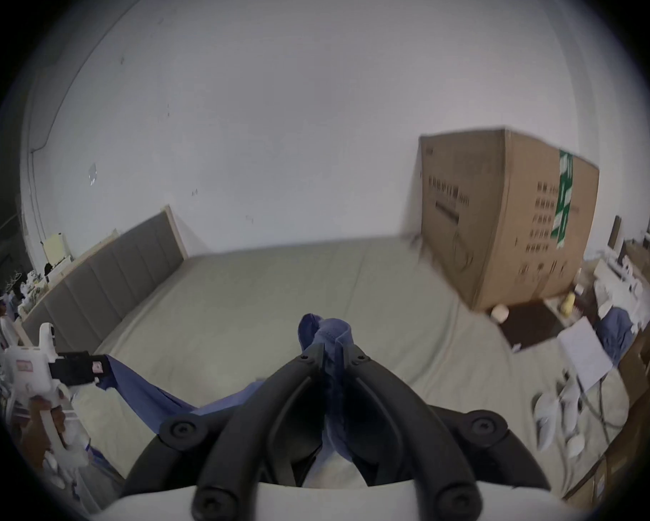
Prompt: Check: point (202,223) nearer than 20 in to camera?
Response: No

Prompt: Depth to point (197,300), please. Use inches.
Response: About 28.6 in

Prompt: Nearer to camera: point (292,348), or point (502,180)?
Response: Point (502,180)

